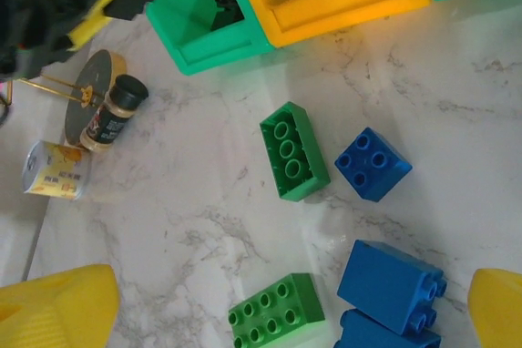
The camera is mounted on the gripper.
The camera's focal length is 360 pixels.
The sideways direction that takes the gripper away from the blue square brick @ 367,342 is left.
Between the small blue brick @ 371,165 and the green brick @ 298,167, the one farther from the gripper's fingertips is the green brick.
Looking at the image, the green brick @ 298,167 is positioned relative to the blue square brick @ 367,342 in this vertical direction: up.
